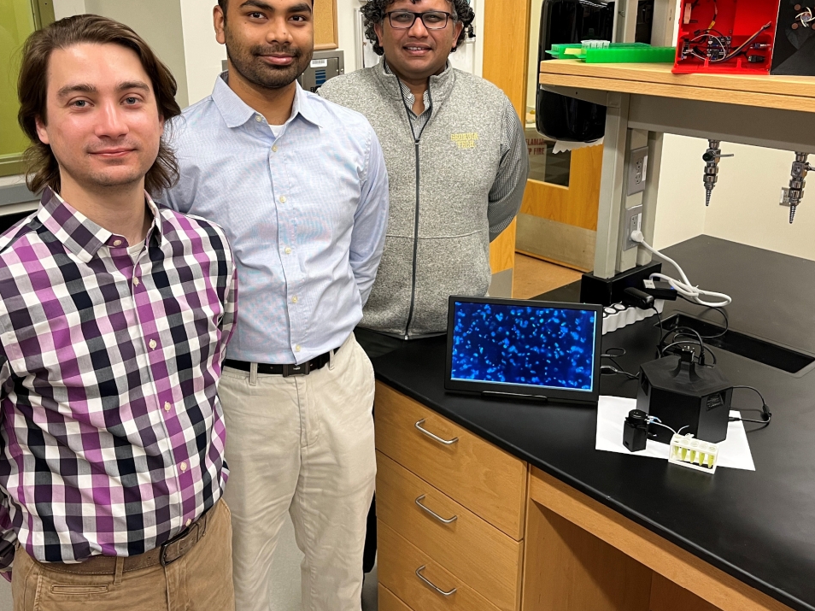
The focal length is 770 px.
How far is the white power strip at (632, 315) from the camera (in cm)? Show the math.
Endpoints: (602, 331), (660, 309)
True size: about 15.7 cm
Apparent size = sqrt((660 - 602)^2 + (331 - 309)^2) = 62 px
Depth = focal length * true size / apparent size = 770 * 15.7 / 62 = 195.0 cm
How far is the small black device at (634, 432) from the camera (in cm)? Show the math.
Endpoints: (635, 408), (634, 451)
True size: about 7.9 cm
Apparent size = sqrt((635 - 634)^2 + (451 - 408)^2) = 43 px
Depth = focal length * true size / apparent size = 770 * 7.9 / 43 = 141.5 cm
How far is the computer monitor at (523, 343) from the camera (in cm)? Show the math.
Endpoints: (447, 345), (599, 355)
True size: about 32.3 cm
Apparent size = sqrt((599 - 447)^2 + (355 - 345)^2) = 152 px
Depth = focal length * true size / apparent size = 770 * 32.3 / 152 = 163.6 cm
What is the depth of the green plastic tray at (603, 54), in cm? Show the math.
Endpoints: (547, 52), (675, 52)
True size: about 29.5 cm
Apparent size = 675 - 547 = 128 px
Depth = focal length * true size / apparent size = 770 * 29.5 / 128 = 177.5 cm
